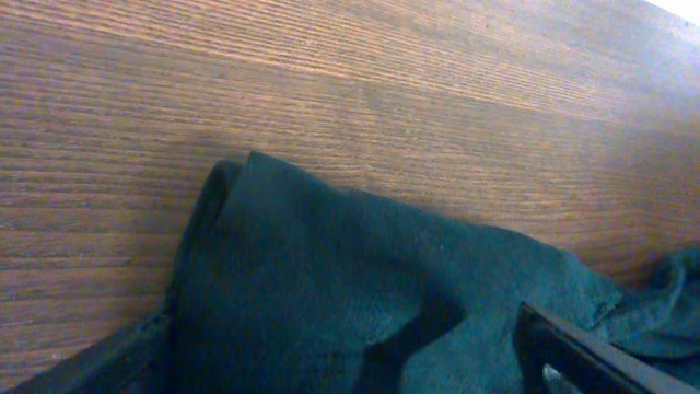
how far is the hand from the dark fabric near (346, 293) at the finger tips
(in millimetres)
22 millimetres.
